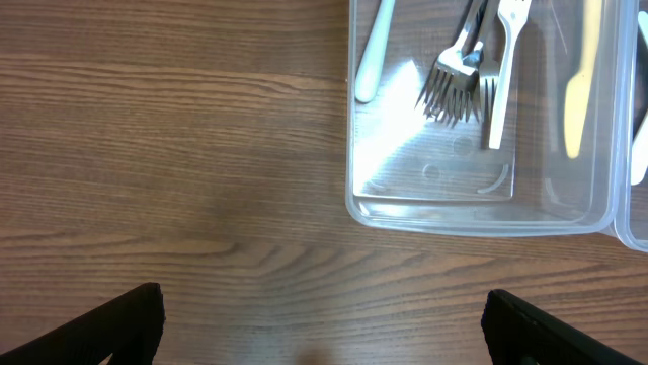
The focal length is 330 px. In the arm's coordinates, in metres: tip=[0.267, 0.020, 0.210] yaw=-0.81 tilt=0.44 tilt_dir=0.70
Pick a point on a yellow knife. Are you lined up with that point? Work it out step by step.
Yellow knife: at (577, 95)
Going straight down, the gripper lands at: (317, 216)
Offset right in the image ≈ 0.247 m
Offset up in the image ≈ 0.117 m
Image right, in the arm's axes = (cos(yaw), sin(yaw)) = (cos(-0.81), sin(-0.81)) = (0.689, -0.724)
Image up, in the arm's axes = (-sin(yaw), cos(yaw)) = (0.724, 0.689)
Move = offset right · image right + offset up · image up = 0.247 · (0.689, -0.724) + 0.117 · (0.724, 0.689) = (0.255, -0.098) m
Target = tip + move = (0.267, 0.020) + (0.255, -0.098) = (0.522, -0.078) m
Length of the move = √(0.255² + (-0.098)²) = 0.273 m
Lined up (within 0.02 m)? 0.273 ≥ 0.02, so no
